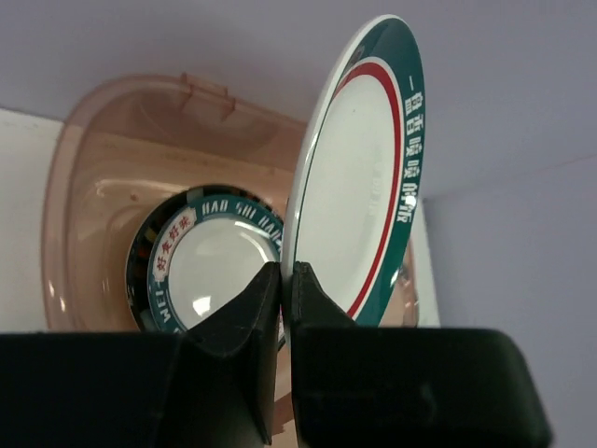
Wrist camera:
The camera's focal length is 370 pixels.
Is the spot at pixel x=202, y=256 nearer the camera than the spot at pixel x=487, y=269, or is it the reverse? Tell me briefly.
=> The spot at pixel x=202, y=256 is the nearer one.
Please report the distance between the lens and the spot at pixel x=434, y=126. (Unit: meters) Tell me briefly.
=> The spot at pixel x=434, y=126 sits about 0.47 meters away.
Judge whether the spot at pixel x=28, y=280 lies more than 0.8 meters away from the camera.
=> No.
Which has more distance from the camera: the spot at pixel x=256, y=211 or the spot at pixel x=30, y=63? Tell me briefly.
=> The spot at pixel x=256, y=211 is farther.
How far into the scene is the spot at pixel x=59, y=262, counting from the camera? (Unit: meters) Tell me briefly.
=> It's 0.33 meters away.
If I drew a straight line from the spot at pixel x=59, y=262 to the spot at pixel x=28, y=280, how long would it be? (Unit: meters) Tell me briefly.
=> Just about 0.03 meters.
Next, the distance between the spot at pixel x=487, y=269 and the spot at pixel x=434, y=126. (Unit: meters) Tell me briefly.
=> approx 0.43 meters
